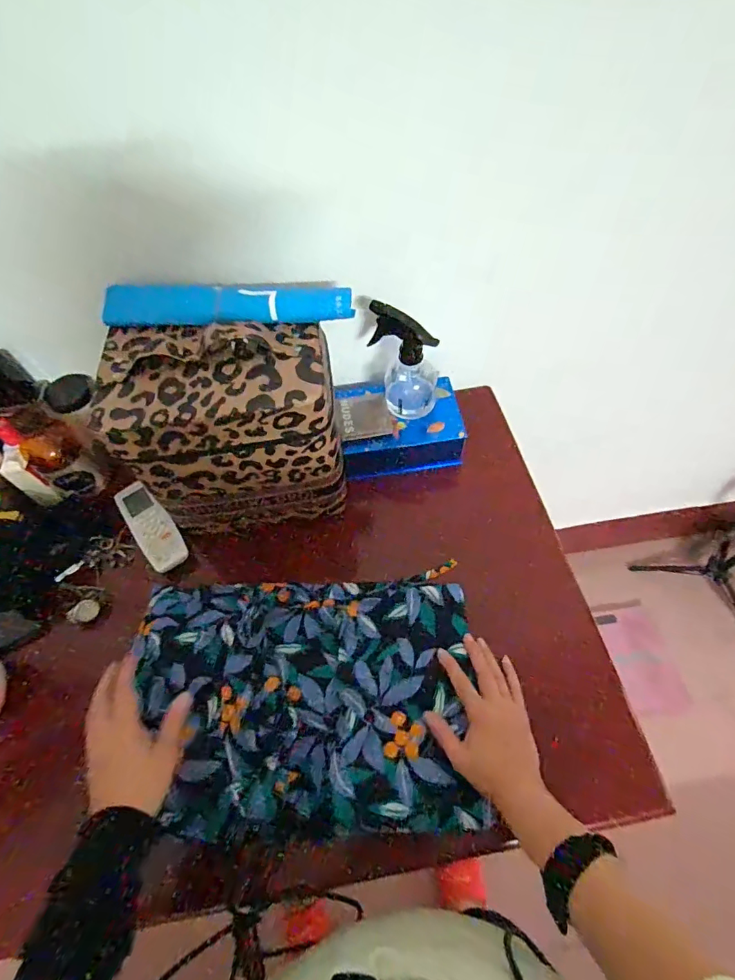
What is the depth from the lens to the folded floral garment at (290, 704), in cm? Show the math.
Edges: (136, 670), (470, 670)
Real size across the view ≈ 35.9 cm
Size in pixels = 470 - 136 = 334 px
Focal length ≈ 470 px
Depth = focal length · real size / size in pixels = 470 · 35.9 / 334 = 50.5 cm
